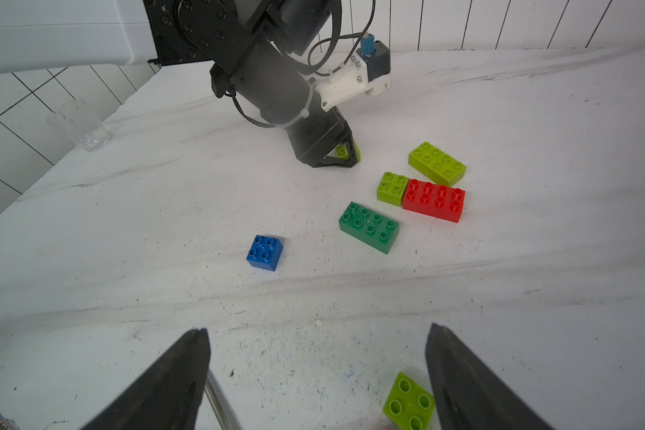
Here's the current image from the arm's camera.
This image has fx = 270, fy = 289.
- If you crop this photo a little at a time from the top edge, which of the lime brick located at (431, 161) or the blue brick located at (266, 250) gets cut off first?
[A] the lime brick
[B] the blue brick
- A
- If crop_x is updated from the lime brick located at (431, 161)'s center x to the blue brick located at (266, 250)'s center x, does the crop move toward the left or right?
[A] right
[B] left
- B
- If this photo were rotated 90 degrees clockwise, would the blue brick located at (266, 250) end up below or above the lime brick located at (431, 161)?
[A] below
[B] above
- B
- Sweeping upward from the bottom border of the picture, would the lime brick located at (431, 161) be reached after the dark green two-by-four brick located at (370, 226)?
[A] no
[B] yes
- B
